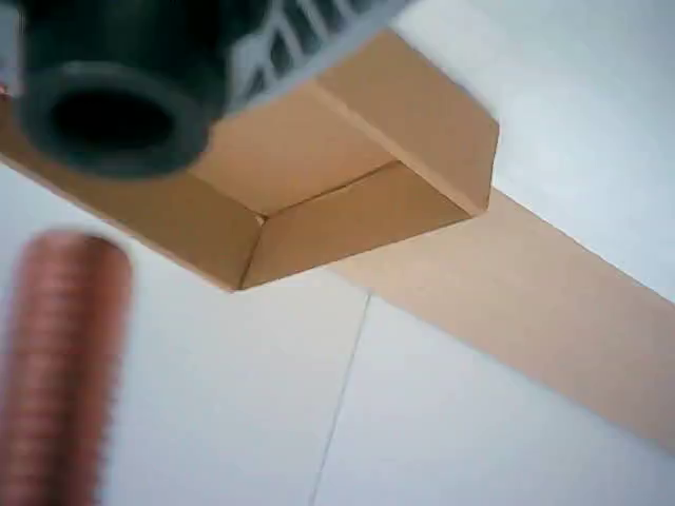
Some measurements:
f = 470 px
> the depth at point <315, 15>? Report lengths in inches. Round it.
Approx. 14 in
